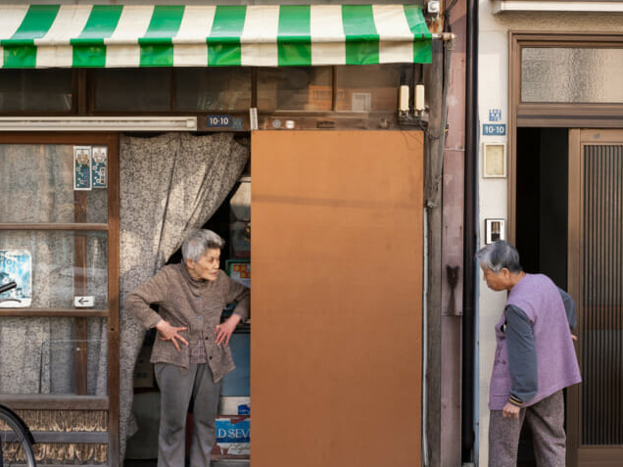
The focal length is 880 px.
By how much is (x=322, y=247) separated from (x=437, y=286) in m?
0.91

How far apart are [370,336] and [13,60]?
3232mm

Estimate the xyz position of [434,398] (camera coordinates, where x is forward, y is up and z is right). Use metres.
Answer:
(6.72, -1.23, 0.91)

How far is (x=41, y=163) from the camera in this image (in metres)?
6.71

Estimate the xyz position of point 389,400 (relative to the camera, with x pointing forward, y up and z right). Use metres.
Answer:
(6.67, -1.24, 0.57)

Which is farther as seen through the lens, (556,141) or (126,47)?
(556,141)

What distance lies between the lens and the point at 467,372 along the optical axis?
6740 mm

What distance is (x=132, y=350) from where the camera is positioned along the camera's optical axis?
678 centimetres

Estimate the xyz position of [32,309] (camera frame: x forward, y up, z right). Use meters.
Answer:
(6.77, -0.59, -2.16)

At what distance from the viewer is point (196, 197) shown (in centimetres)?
670

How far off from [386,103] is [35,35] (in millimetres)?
2629

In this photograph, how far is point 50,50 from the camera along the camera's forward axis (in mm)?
5799

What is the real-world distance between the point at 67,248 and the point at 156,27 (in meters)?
1.91

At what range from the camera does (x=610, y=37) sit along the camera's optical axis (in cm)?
662

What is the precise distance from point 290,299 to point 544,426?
1.97 metres

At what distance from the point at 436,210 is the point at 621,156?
58.4 inches

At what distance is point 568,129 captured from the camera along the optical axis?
676 centimetres

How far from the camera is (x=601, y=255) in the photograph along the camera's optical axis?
6.84 meters

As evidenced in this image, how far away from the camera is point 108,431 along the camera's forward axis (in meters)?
6.80

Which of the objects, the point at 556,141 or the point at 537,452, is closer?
the point at 537,452
